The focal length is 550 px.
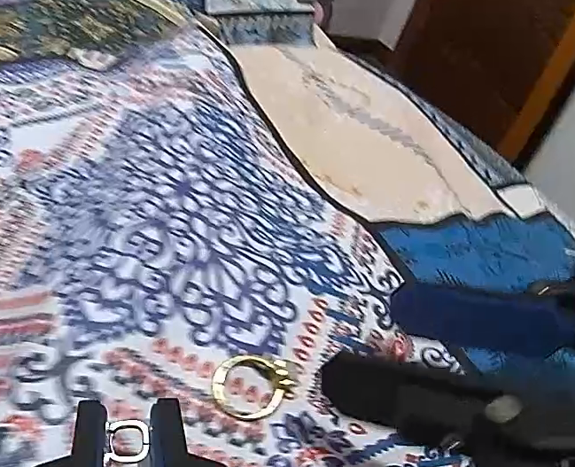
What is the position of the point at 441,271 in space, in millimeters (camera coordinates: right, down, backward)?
(67, 15, -229)

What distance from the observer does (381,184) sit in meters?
0.290

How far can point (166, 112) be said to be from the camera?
0.233m

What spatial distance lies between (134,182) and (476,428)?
145mm

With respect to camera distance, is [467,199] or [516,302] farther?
[467,199]

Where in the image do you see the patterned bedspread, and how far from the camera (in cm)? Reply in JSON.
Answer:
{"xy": [150, 206], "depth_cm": 18.4}

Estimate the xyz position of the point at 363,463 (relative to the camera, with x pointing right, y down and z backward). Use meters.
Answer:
(0.025, 0.064, -0.146)

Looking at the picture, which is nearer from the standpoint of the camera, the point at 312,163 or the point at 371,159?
the point at 312,163

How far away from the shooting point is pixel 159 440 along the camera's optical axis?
0.100 m

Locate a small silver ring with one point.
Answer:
[127,442]

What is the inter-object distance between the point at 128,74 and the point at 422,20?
2080mm

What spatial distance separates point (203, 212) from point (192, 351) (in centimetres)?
5.7

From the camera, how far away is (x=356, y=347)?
18.0 cm

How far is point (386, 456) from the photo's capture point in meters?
0.150

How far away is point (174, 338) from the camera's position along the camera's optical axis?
155mm

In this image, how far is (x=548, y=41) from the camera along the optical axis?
1.572 metres

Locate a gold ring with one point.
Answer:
(252, 386)

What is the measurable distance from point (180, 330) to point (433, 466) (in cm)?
8.8

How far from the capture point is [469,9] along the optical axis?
186.3 cm

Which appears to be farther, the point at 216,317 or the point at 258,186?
the point at 258,186
